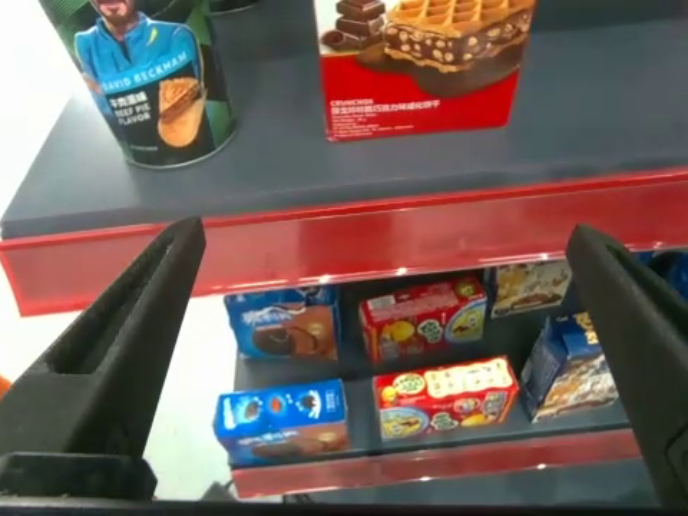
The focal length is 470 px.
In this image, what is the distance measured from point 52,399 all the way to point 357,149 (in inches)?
7.73

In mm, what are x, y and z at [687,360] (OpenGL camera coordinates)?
(61, -18, -81)

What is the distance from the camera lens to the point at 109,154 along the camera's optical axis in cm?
25.5

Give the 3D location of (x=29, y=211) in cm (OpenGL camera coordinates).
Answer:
(-15.3, 2.3, -22.8)

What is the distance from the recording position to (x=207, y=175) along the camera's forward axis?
0.24 metres

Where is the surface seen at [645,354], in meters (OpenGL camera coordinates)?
(0.060, -0.019, -0.092)

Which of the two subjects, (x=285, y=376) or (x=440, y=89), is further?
(x=285, y=376)

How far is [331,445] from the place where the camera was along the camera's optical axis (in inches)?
19.88

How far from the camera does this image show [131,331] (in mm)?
86

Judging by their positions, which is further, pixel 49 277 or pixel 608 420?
pixel 608 420

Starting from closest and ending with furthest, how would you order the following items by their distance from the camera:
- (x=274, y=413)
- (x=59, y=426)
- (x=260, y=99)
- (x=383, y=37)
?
(x=59, y=426), (x=383, y=37), (x=260, y=99), (x=274, y=413)

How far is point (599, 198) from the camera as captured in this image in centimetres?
22.2

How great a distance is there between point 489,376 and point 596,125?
0.31 metres

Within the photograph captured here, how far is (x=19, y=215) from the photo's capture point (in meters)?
0.23

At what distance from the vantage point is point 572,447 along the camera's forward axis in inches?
20.79

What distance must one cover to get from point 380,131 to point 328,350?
0.39 m

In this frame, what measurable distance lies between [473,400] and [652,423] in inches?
16.74

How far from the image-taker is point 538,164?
8.90 inches

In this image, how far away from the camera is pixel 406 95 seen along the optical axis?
0.23m

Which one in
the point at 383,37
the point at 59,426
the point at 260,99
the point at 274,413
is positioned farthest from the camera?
the point at 274,413

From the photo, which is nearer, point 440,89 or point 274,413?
point 440,89

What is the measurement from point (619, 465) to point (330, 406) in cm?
36.6
